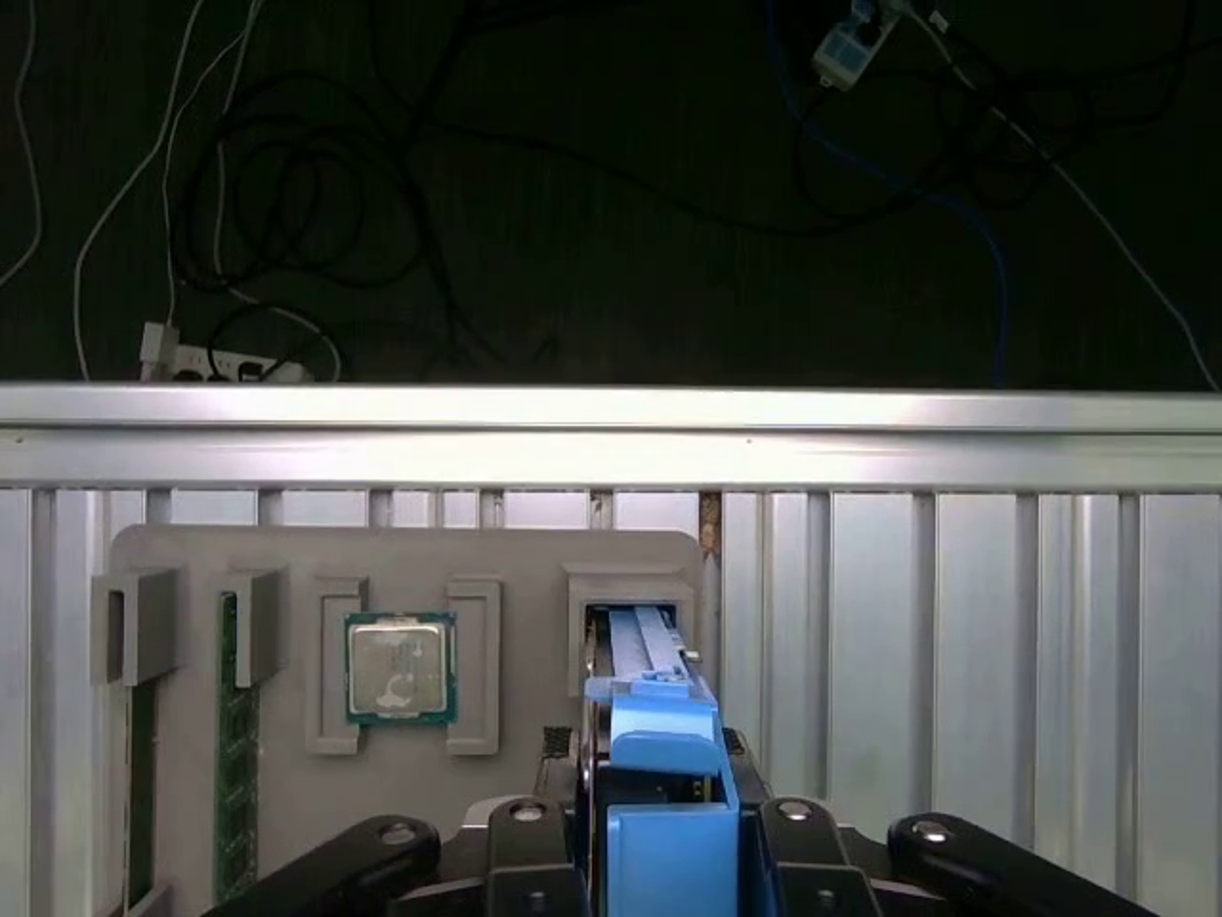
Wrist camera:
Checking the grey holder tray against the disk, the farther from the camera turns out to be the grey holder tray.
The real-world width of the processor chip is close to 4 cm.
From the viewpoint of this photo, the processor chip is 25 cm away.
